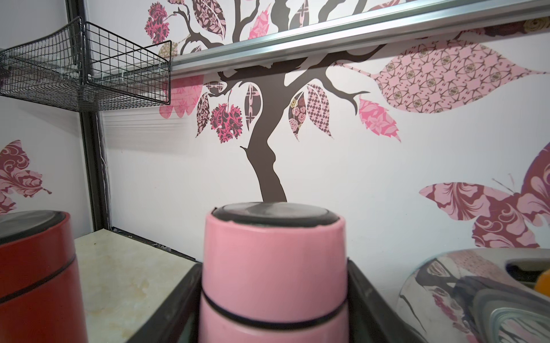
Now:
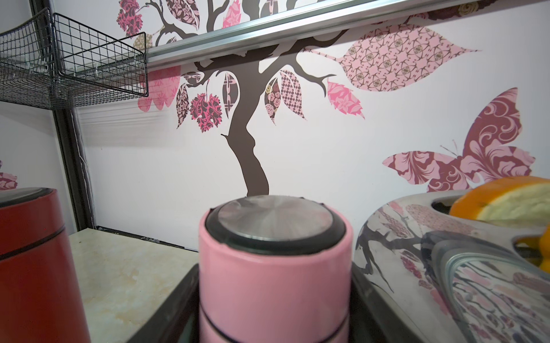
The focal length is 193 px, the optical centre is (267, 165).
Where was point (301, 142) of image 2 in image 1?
[326, 161]
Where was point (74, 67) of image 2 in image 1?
[101, 73]
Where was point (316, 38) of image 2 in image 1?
[349, 52]
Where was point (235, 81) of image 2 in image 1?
[258, 93]
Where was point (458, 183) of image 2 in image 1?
[514, 224]
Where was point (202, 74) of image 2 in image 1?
[225, 84]
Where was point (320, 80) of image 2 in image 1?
[352, 96]
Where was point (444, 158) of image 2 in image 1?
[497, 194]
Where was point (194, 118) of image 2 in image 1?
[214, 128]
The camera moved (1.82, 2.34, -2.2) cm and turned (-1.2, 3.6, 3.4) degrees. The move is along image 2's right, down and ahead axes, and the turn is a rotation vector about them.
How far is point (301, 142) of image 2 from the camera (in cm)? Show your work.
Same point in image 1: (326, 161)
Lens distortion: small
With the camera's turn undone = (326, 161) rotated by (1.2, -3.6, -3.4) degrees = (313, 154)
Parallax in x = 313 - 301 = 12 px
Pixels from centre = 313 - 267 = 46 px
Depth = (focal length · move right - pixels from centre · move ahead) / parallax = (193 · 1.82 - 46 · (-2.2)) / 12 = (351.26 - (-101.2)) / 12 = 452.46 / 12 = 37.7 cm
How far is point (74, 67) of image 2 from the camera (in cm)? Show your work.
Same point in image 1: (101, 73)
Lens distortion: small, but non-square pixels can throw off triangulation
Estimated depth ≈ 53.7 cm
